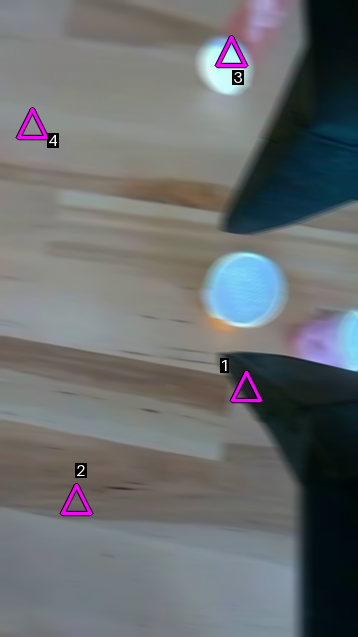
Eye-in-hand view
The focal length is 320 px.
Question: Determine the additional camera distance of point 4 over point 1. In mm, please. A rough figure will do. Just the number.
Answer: 107

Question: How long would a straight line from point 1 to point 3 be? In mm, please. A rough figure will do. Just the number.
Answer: 180

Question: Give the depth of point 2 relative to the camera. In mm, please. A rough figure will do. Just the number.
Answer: 169

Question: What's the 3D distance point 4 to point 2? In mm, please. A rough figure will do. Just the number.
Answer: 215

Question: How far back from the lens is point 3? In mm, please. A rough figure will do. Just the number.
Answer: 169

